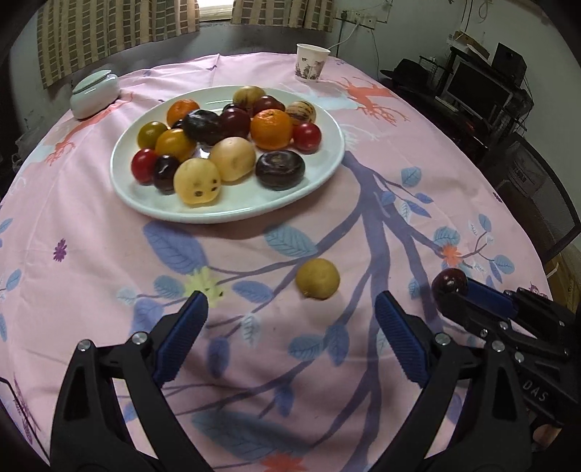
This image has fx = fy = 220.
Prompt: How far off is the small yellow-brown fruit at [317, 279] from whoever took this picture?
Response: 13.7 cm

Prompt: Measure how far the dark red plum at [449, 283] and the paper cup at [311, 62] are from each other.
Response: 45.8 cm

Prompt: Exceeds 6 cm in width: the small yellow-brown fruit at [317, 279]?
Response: nope

